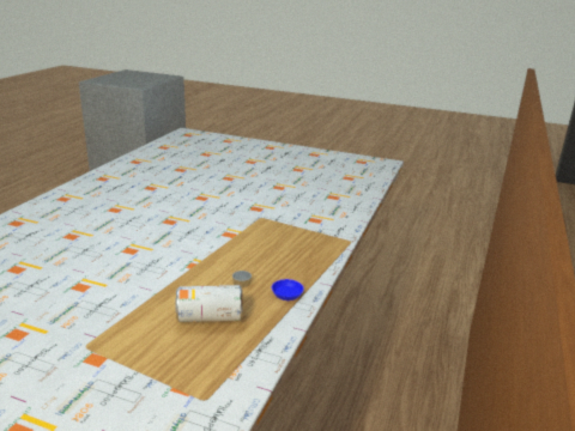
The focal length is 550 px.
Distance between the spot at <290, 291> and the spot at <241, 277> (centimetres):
11.5 cm
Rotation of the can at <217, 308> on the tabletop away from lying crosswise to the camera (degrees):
6 deg
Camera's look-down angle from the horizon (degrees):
25 deg
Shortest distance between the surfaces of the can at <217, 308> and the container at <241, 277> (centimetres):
7.0 cm
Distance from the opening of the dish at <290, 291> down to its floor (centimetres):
1.2 cm
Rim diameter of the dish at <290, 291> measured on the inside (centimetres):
6.3 cm
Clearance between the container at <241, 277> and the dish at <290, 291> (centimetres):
4.9 cm
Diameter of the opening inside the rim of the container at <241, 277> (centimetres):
3.7 cm
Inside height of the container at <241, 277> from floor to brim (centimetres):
1.4 cm
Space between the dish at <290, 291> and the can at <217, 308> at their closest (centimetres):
7.5 cm
